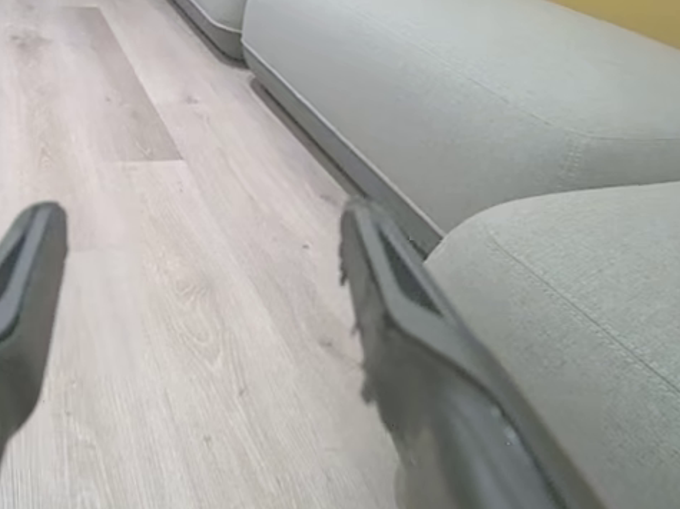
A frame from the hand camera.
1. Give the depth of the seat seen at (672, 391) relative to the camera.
approx. 51 centimeters
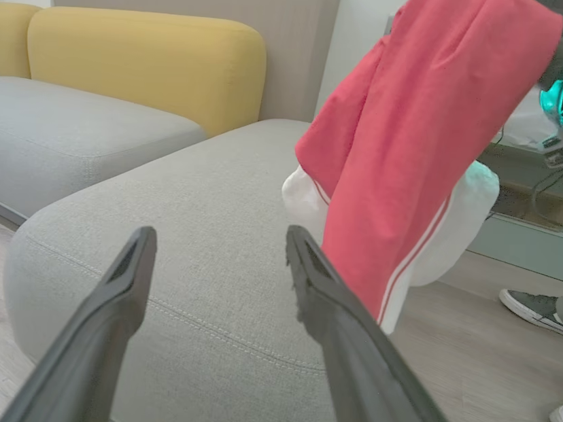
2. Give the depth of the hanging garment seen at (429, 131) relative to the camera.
approx. 22 centimeters
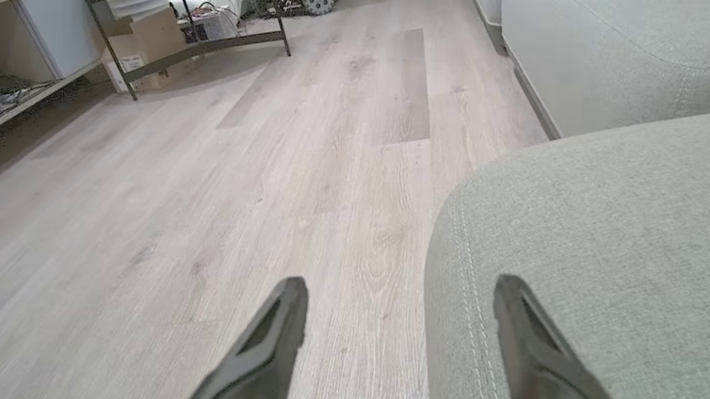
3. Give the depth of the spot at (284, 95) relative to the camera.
approx. 180 centimeters
